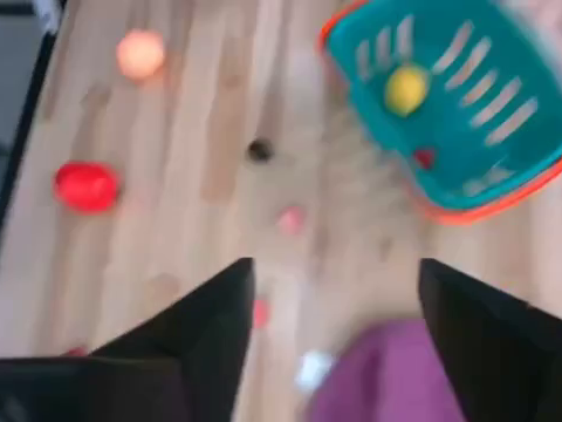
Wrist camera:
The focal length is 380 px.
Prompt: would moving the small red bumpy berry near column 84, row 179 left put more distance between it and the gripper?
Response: Yes.

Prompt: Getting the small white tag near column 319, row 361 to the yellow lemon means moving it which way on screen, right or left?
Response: Right.

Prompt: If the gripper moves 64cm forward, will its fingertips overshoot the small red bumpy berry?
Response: Yes.

